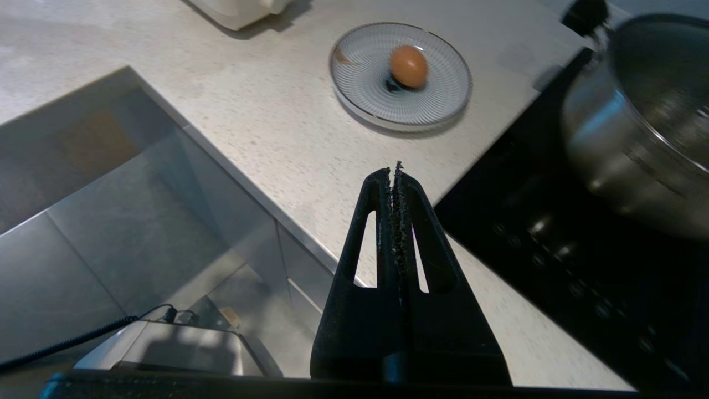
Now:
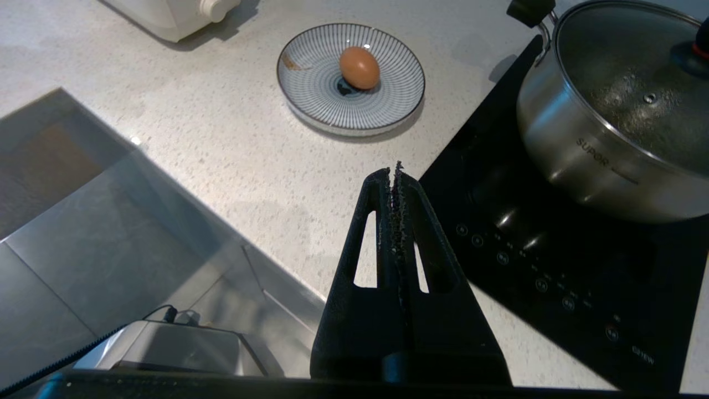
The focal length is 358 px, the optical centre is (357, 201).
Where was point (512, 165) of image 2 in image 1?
[552, 172]
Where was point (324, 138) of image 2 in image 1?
[369, 130]
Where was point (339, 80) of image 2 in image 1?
[387, 76]
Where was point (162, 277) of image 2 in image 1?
[187, 260]
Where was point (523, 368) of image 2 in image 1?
[553, 367]
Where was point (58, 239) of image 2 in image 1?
[94, 214]
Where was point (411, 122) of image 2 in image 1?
[455, 122]
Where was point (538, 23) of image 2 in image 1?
[591, 34]
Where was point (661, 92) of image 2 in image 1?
out of view
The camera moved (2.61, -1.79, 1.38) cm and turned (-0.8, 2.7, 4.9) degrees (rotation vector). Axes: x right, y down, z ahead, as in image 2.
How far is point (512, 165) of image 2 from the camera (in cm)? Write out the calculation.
Match in image 1: (552, 172)
Lens distortion: small
Without the rotation = (552, 172) rotated by (0.8, -2.7, -4.9) degrees = (528, 152)
Shift in x = 528 - 512 = 16 px
Pixels from centre = 528 - 357 = 171 px
Depth = (focal length × move right - pixels from centre × move ahead) / shift = (358 × 2.61 - 171 × 1.38) / 16 = (934.38 - 235.98) / 16 = 698.4 / 16 = 43.6 cm
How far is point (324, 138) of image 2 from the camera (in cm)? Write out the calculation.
Match in image 1: (369, 130)
Lens distortion: small
Without the rotation = (369, 130) rotated by (0.8, -2.7, -4.9) degrees = (346, 125)
Shift in x = 346 - 324 = 22 px
Pixels from centre = 346 - 357 = -11 px
Depth = (focal length × move right - pixels from centre × move ahead) / shift = (358 × 2.61 - (-11) × 1.38) / 22 = (934.38 - (-15.18)) / 22 = 949.56 / 22 = 43.2 cm
